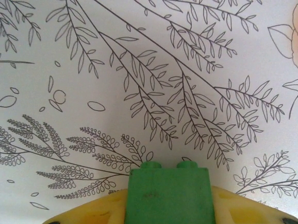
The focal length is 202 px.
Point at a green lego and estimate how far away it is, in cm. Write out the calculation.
Position in the image: (169, 206)
Edge pixels: (126, 204), (213, 204)
Apparent size = 213 − 126 = 87 px
Real size ≈ 3.2 cm
Distance from the camera = focal length × real size / apparent size = 202 × 3.2 / 87 = 7.4 cm
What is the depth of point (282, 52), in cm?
8.4
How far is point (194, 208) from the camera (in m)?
0.07
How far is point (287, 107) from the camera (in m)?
0.09
